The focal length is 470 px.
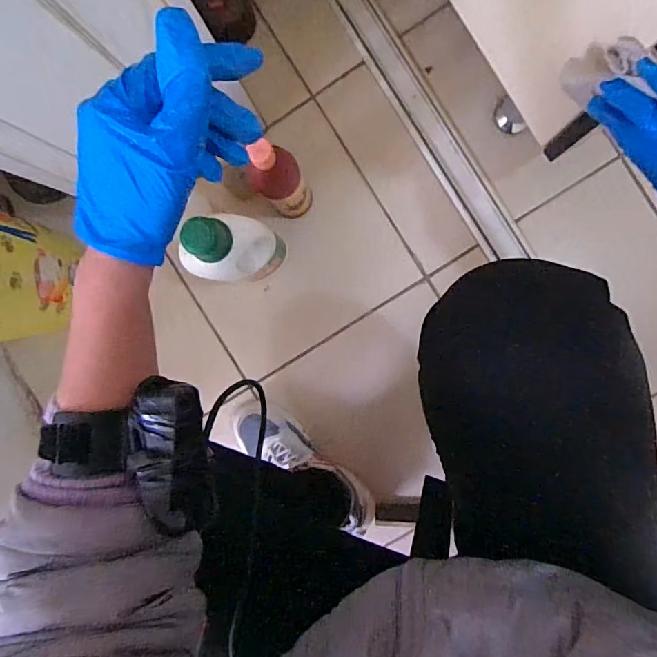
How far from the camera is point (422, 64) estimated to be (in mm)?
731

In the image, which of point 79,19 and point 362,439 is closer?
point 79,19

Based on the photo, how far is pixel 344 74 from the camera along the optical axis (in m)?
0.74

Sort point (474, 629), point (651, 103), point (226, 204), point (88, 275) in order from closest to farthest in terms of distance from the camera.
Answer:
point (474, 629) < point (88, 275) < point (651, 103) < point (226, 204)

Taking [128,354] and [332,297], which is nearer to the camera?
[128,354]

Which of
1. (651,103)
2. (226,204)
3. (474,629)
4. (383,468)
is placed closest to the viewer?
(474,629)

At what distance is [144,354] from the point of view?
309mm

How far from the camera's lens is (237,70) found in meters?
0.27

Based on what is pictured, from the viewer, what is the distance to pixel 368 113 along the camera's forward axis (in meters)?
0.74

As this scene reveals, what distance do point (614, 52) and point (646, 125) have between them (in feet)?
0.22

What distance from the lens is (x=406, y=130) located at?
0.74 metres

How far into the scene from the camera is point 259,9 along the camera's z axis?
746 millimetres

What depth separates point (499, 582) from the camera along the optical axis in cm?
27.3

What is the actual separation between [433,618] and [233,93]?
0.68m

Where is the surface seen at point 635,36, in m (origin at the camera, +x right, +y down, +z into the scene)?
(0.247, -0.235, 0.378)

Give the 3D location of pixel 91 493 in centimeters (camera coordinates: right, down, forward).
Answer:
(-13.5, 9.4, 26.9)

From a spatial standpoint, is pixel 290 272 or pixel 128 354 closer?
pixel 128 354

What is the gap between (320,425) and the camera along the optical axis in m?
0.78

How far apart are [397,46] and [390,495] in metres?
0.71

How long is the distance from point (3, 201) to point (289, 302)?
1.679 ft

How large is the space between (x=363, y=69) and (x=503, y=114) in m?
0.23

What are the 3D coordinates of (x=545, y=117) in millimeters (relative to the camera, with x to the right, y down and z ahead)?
(263, -255, 569)

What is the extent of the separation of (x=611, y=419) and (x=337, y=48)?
68.0 cm
